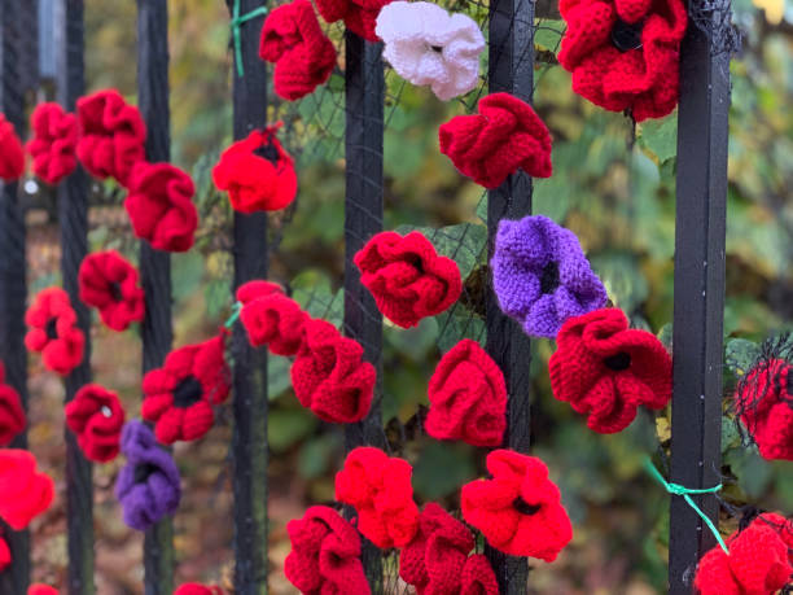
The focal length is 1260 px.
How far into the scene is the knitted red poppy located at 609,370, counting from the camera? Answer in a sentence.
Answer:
In camera coordinates, the knitted red poppy located at 609,370 has a depth of 31.1 inches.
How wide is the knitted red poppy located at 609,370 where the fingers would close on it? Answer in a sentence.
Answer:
Edge to edge, the knitted red poppy located at 609,370 spans 3.1 inches.
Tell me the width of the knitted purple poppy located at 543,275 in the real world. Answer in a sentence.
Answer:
The knitted purple poppy located at 543,275 is approximately 2.9 inches in width.
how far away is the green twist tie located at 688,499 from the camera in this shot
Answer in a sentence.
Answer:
Relative to the camera, the green twist tie located at 688,499 sits at a depth of 31.3 inches.
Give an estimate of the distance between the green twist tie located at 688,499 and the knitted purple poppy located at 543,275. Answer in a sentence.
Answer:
The distance from the green twist tie located at 688,499 to the knitted purple poppy located at 543,275 is 6.7 inches.
